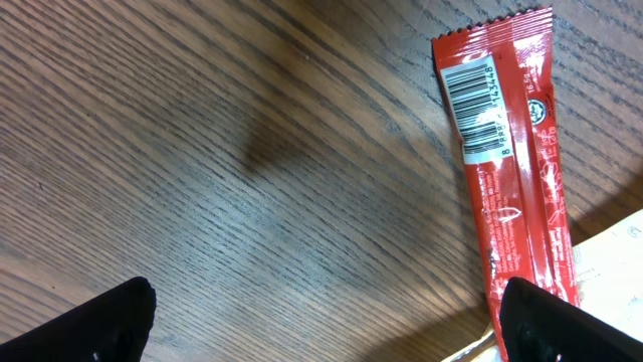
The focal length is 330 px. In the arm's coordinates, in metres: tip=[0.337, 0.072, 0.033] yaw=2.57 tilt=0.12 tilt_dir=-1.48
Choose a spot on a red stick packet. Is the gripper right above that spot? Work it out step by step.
Red stick packet: at (494, 55)
Spot straight below the gripper: (328, 229)
Offset right in the picture ~ 0.051 m
Offset up in the picture ~ 0.067 m
Picture right, in the arm's axes = (cos(yaw), sin(yaw)) = (cos(2.57), sin(2.57)) = (-0.841, 0.541)
Picture up, in the arm's axes = (-sin(yaw), cos(yaw)) = (-0.541, -0.841)
Move = offset right * picture right + offset up * picture up = 0.051 * (-0.841, 0.541) + 0.067 * (-0.541, -0.841) = (-0.079, -0.029) m
Goal = tip + move = (0.337, 0.072) + (-0.079, -0.029) = (0.258, 0.043) m
Length of the move = sqrt((-0.079)**2 + (-0.029)**2) = 0.084 m
Lined up (within 0.02 m)? 0.084 >= 0.02, so no
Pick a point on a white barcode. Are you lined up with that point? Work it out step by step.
White barcode: at (474, 94)
Spot straight below the gripper: (328, 229)
Offset right in the picture ~ 0.046 m
Offset up in the picture ~ 0.056 m
Picture right, in the arm's axes = (cos(yaw), sin(yaw)) = (cos(2.57), sin(2.57)) = (-0.841, 0.541)
Picture up, in the arm's axes = (-sin(yaw), cos(yaw)) = (-0.541, -0.841)
Move = offset right * picture right + offset up * picture up = 0.046 * (-0.841, 0.541) + 0.056 * (-0.541, -0.841) = (-0.069, -0.022) m
Goal = tip + move = (0.337, 0.072) + (-0.069, -0.022) = (0.268, 0.050) m
Length of the move = sqrt((-0.069)**2 + (-0.022)**2) = 0.072 m
Lined up (within 0.02 m)? 0.072 >= 0.02, so no
